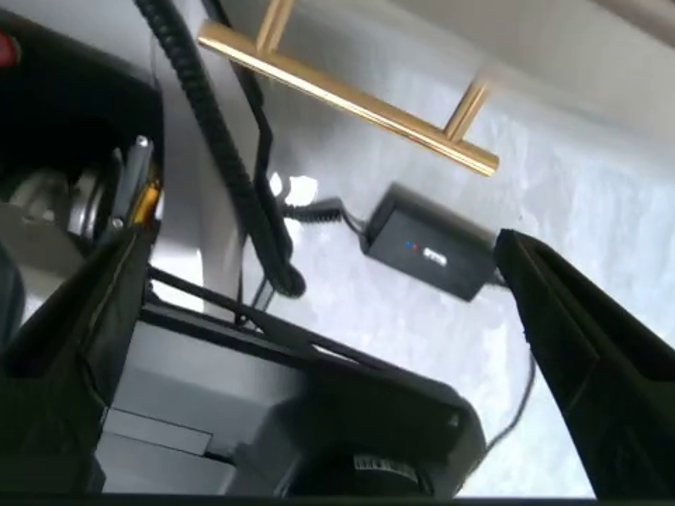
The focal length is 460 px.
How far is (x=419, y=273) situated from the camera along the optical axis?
800mm

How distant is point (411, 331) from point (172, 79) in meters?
0.638

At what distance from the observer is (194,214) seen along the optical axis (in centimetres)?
44.1

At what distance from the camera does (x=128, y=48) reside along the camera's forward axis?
0.372 m

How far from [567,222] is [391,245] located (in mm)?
290

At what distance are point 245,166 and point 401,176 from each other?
333 millimetres

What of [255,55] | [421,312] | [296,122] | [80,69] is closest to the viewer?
[255,55]

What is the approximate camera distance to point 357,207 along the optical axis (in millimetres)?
732

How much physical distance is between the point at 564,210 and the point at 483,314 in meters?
0.221

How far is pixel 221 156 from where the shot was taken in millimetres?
412

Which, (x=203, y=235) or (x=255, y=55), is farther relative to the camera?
(x=203, y=235)

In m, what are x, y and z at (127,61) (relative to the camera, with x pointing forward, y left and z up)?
(0.379, 0.181, 0.166)

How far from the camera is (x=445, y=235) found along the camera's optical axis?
2.495ft

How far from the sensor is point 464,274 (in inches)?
31.73

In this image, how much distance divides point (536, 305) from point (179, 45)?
13.34 inches

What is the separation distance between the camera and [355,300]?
0.824 meters

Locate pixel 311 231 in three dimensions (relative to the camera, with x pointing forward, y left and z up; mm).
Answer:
(743, 43, 36)

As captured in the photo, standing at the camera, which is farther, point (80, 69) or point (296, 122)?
point (296, 122)

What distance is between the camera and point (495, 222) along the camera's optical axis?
770 mm

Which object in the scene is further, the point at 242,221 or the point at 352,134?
the point at 352,134

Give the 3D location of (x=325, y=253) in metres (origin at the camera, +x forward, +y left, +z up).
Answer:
(0.768, 0.022, -0.001)

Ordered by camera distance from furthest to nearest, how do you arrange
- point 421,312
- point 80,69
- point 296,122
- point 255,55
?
1. point 421,312
2. point 296,122
3. point 80,69
4. point 255,55

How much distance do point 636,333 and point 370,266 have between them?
27.58 inches
